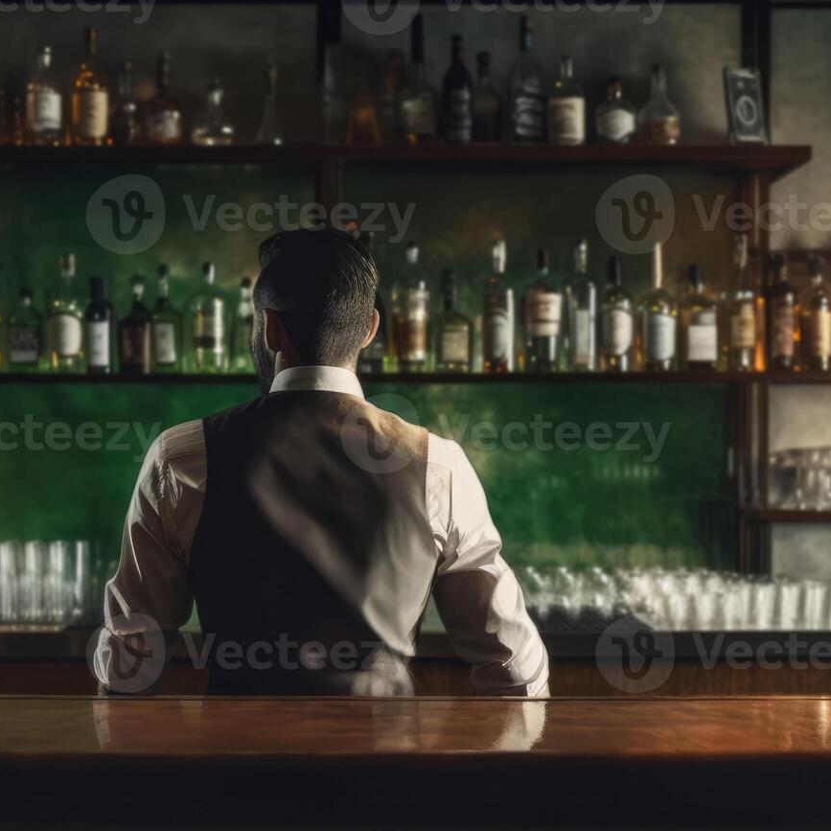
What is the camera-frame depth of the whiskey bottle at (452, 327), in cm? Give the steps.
Edges: (453, 270), (452, 371)
True size parallel to the image plane ≈ 25.9 cm
Apparent size = √((453 − 452)² + (371 − 270)²) = 101 px
Focal length ≈ 1130 px
Distance = focal length × true size ÷ apparent size = 1130 × 25.9 ÷ 101 = 289.8 cm
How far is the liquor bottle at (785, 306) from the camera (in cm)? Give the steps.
Edges: (781, 253), (784, 372)
True size parallel to the image plane ≈ 30.4 cm
Apparent size = √((784 − 781)² + (372 − 253)²) = 119 px
Distance = focal length × true size ÷ apparent size = 1130 × 30.4 ÷ 119 = 288.7 cm
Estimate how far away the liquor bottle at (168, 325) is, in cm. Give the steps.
Edges: (167, 265), (166, 372)
True size parallel to the image plane ≈ 27.9 cm
Apparent size = √((167 − 166)² + (372 − 265)²) = 107 px
Distance = focal length × true size ÷ apparent size = 1130 × 27.9 ÷ 107 = 294.6 cm
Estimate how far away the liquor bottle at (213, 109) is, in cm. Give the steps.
Edges: (212, 80), (212, 146)
True size parallel to the image plane ≈ 17.5 cm
Apparent size = 146 − 80 = 66 px
Distance = focal length × true size ÷ apparent size = 1130 × 17.5 ÷ 66 = 299.6 cm
